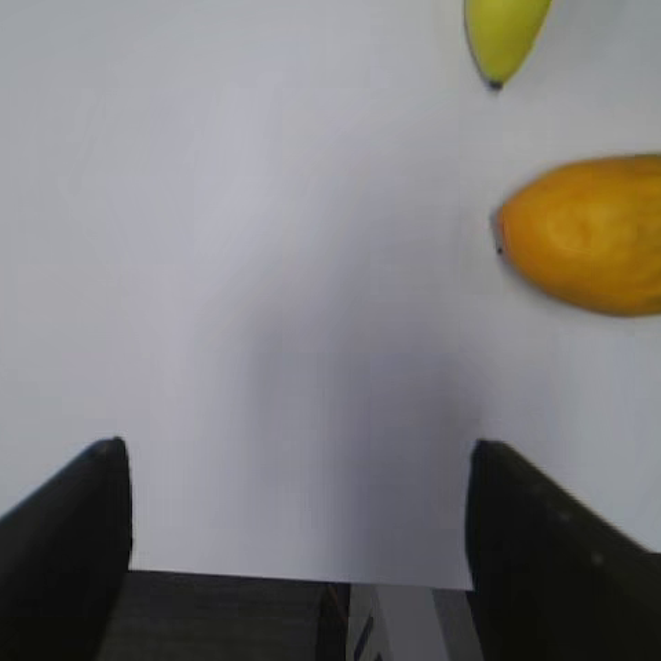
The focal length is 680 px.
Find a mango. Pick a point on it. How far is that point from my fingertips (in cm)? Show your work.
Where the fingertips would meet: pixel (295, 486), depth ≈ 12.0 cm
Mango: pixel (620, 232), depth ≈ 23.4 cm
Ahead = object depth − fingertip depth = 23.4 − 12.0 = 11.4 cm
Right of the fingertips ≈ 11.4 cm
Down from the fingertips ≈ -5.8 cm
Straight-line distance = √(ahead² + right² + down²) = √(11.4² + 11.4² + (-5.8)²) = 17.1 cm
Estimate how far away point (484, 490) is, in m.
0.109
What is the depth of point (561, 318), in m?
0.284
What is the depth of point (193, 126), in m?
0.276
